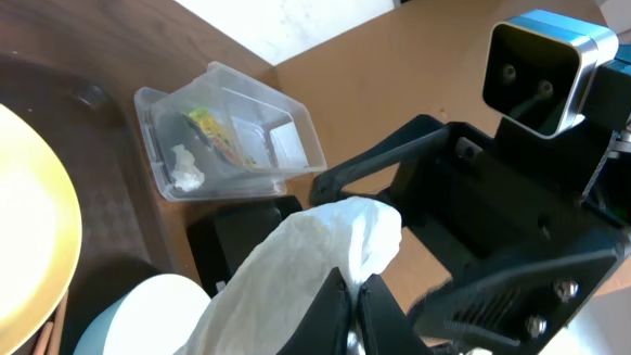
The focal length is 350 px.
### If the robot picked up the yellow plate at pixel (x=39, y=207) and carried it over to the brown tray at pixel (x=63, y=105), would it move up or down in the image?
Up

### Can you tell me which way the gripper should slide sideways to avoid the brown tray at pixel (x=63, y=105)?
Right

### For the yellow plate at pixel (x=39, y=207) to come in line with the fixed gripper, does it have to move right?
Yes

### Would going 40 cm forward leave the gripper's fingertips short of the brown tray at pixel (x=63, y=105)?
No

